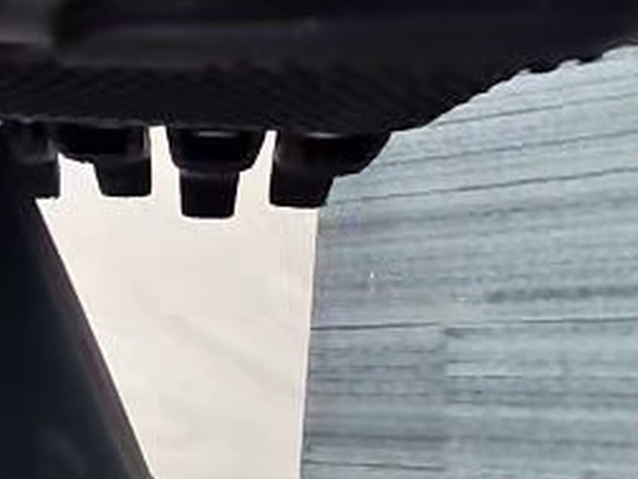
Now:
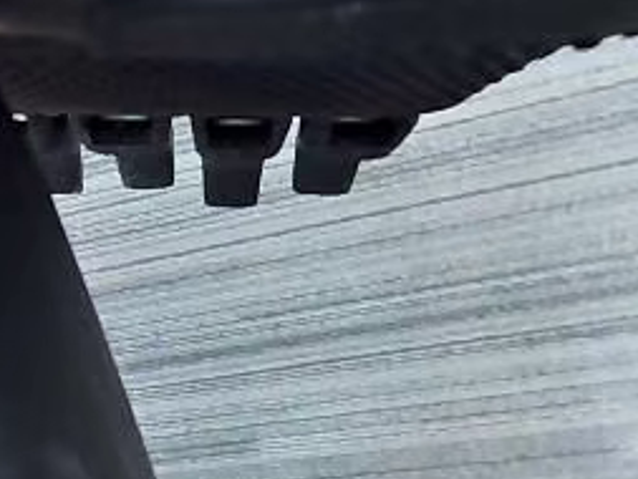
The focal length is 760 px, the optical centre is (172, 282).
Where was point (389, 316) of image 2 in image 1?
out of view
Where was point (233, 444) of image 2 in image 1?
[624, 397]
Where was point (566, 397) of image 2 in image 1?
out of view
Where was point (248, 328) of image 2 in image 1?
out of view
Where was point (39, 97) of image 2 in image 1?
on the gripper
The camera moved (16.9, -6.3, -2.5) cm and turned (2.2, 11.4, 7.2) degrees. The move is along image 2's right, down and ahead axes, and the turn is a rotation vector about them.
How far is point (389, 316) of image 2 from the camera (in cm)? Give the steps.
In image 1: out of view, so can't triangulate
Depth by eye: about 60.2 cm
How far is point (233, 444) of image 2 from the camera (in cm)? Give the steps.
In image 1: (624, 397)
Lens distortion: small
Without the rotation = (624, 397) rotated by (-2.2, -11.4, -7.2) degrees = (452, 371)
Disparity in x = 452 - 233 = 219 px
Pixels from centre = 452 - 172 = 280 px
Depth = (focal length * move right - pixels from centre * move ahead) / disparity = (760 * 16.9 - 280 * (-2.5)) / 219 = (12844 - (-700)) / 219 = 13544 / 219 = 61.8 cm
